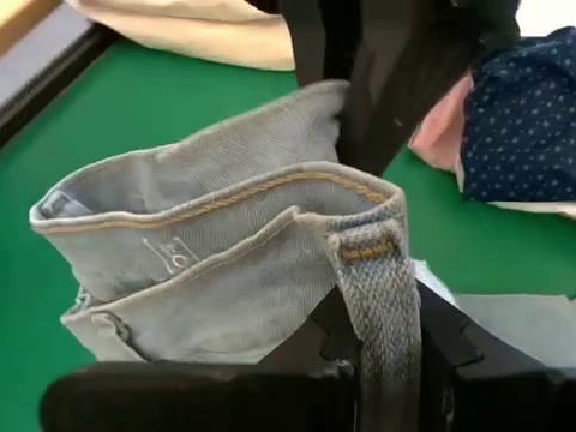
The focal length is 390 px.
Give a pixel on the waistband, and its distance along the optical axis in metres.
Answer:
[219, 216], 0.106 metres

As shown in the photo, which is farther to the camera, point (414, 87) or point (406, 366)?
point (414, 87)

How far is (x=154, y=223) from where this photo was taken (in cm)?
11.2

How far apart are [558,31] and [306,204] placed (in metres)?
0.424

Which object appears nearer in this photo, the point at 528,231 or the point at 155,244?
the point at 155,244

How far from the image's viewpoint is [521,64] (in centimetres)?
36.9

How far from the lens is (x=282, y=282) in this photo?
0.352 ft

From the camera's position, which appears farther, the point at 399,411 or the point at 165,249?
the point at 165,249

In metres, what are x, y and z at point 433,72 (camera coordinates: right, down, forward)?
(0.041, -0.041, 0.106)

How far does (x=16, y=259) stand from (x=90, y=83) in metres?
0.215

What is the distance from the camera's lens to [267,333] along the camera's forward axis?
0.116 m

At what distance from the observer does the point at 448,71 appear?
0.360 feet

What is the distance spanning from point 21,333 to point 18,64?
0.303 metres

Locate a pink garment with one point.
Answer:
(439, 125)

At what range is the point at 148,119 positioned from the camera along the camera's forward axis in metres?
0.451

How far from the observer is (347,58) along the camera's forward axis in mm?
127

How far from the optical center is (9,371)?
336 mm

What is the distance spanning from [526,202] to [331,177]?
37.5 centimetres

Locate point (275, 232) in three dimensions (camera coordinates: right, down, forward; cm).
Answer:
(-0.3, 0.4, 10.1)
